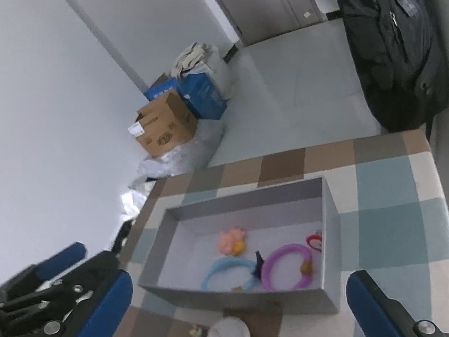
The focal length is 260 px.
**Question:** the pink toy, width
Tell me briefly.
**Answer:** About 2.7 cm.

**Question:** What's the length of the vector from the gray box at pixel (276, 216) to the pink toy at pixel (230, 243)? Tell me briefly.
**Answer:** Approximately 5.5 cm.

